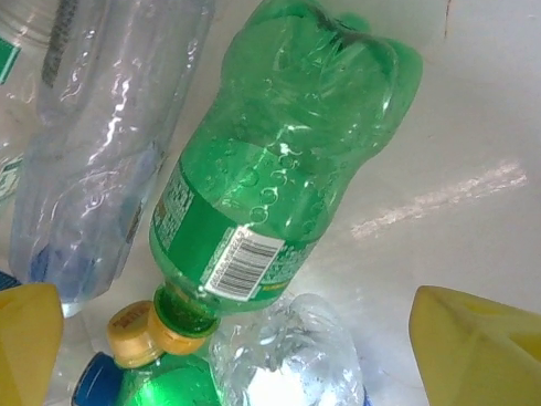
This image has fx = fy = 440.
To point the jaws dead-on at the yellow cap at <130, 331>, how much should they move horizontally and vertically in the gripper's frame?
50 millimeters to the left; 98 millimeters down
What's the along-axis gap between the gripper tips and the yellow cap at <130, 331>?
77 millimeters
